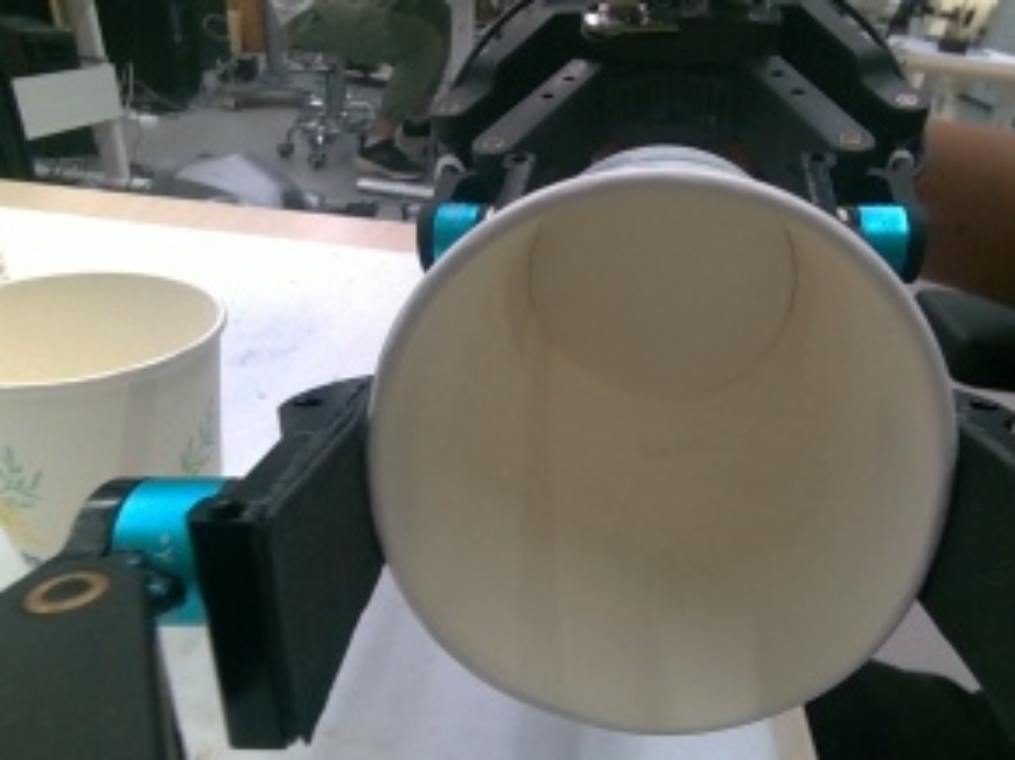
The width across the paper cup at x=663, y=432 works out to 6.9cm.
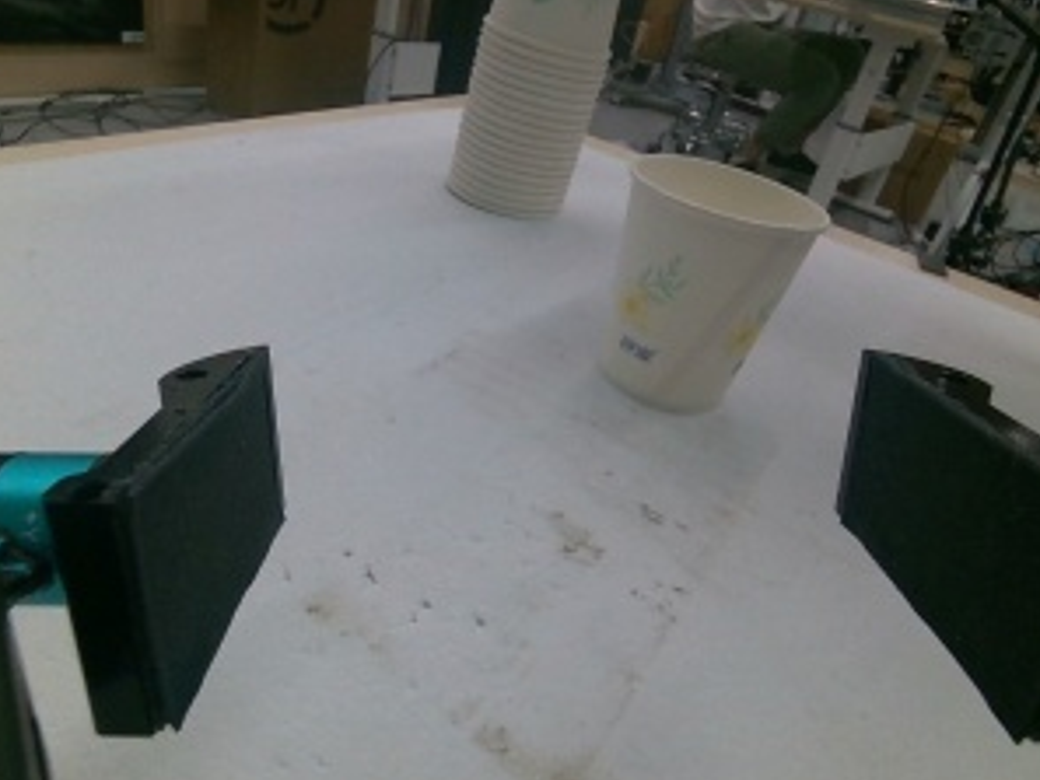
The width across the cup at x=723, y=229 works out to 5.8cm.
